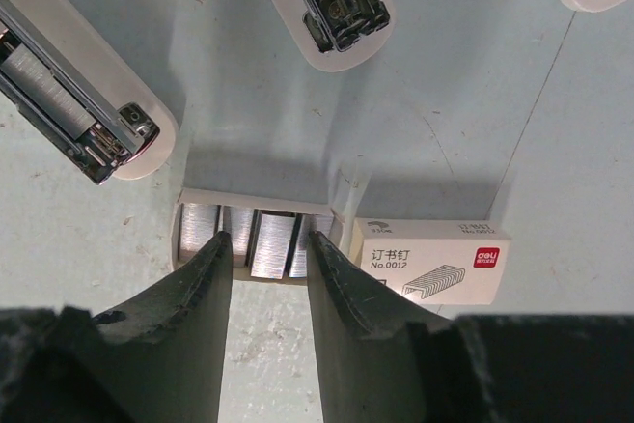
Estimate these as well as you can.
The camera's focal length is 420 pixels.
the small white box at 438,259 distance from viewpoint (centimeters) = 15
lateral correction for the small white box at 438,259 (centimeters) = right 6
